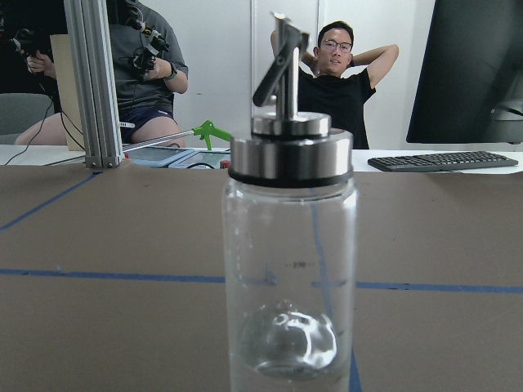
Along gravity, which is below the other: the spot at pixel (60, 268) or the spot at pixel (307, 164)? The spot at pixel (60, 268)
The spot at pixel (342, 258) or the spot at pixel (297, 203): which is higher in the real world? The spot at pixel (297, 203)
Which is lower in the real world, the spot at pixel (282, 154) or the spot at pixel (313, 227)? The spot at pixel (313, 227)
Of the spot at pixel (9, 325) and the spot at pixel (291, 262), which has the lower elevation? The spot at pixel (9, 325)
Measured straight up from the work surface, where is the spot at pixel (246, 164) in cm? 15.6 centimetres
